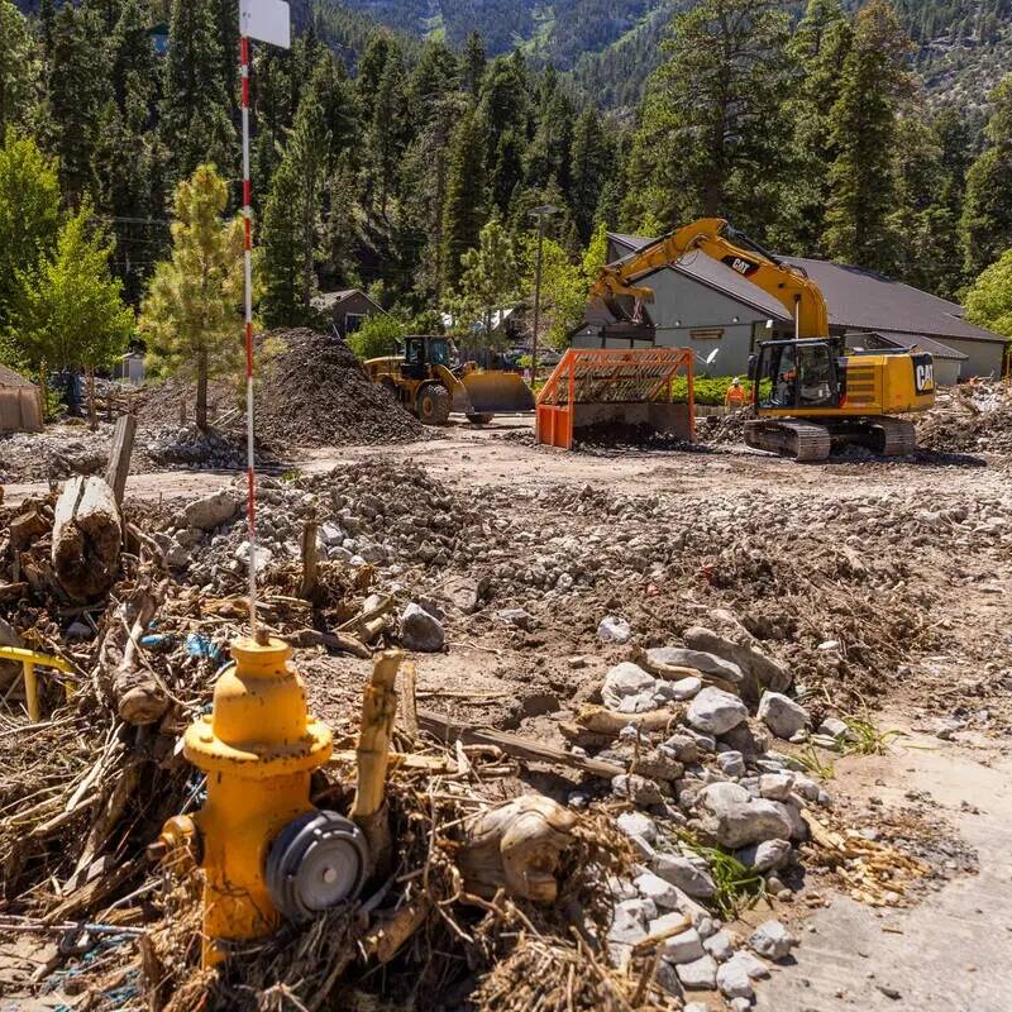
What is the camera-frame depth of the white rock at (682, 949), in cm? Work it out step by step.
Opposite edges: (662, 955), (702, 938)
Actual size across the view ≈ 17.9 cm
Size in pixels = √((702 − 662)² + (955 − 938)²) = 43 px
Focal length ≈ 940 px
Distance = focal length × actual size / size in pixels = 940 × 17.9 / 43 = 391.3 cm
